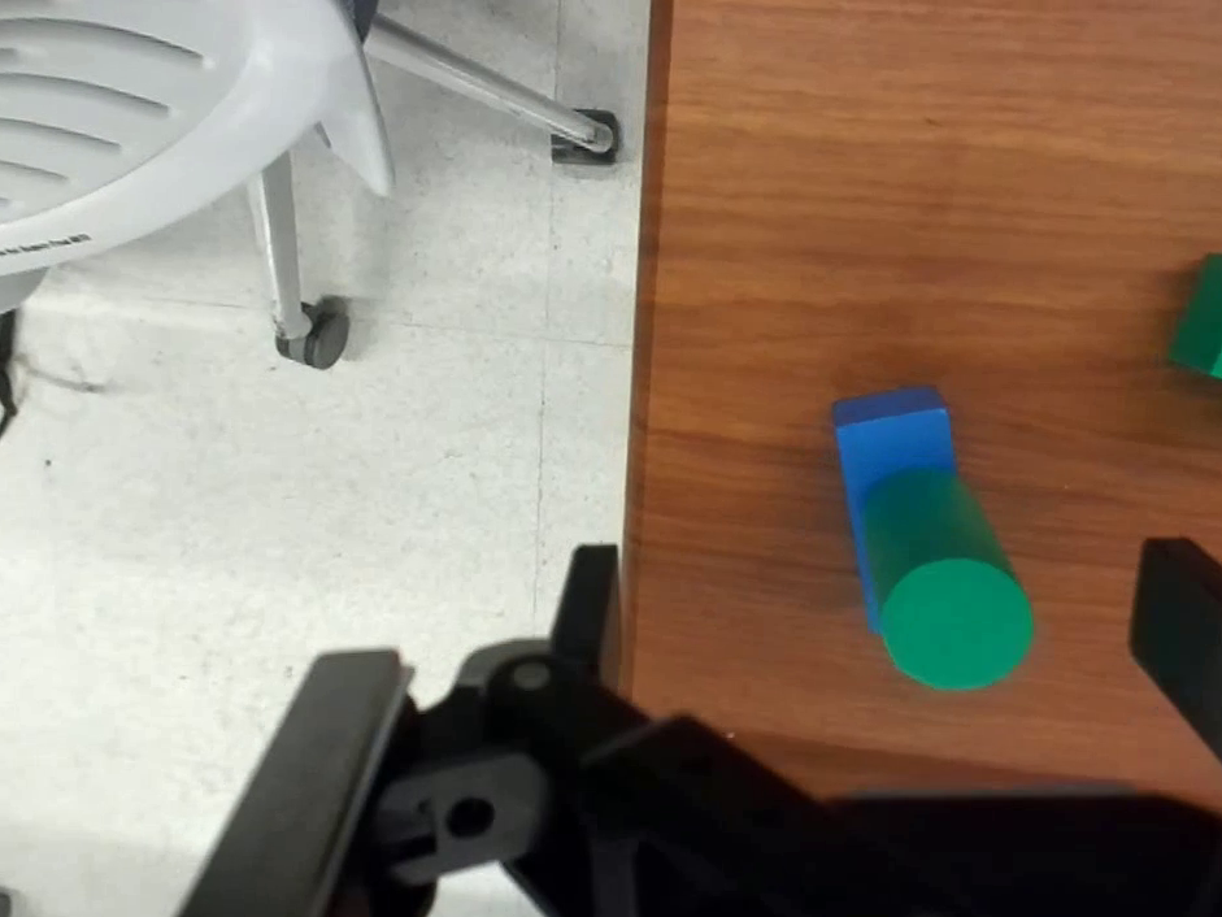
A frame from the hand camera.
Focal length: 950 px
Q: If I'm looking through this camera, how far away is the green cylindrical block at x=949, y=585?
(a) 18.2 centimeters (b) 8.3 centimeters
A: (a) 18.2 centimeters
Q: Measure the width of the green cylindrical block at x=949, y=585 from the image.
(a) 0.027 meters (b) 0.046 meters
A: (a) 0.027 meters
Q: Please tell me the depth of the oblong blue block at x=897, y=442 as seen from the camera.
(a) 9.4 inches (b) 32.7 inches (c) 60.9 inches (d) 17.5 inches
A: (a) 9.4 inches
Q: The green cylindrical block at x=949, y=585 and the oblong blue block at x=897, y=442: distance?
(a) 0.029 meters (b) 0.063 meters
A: (b) 0.063 meters
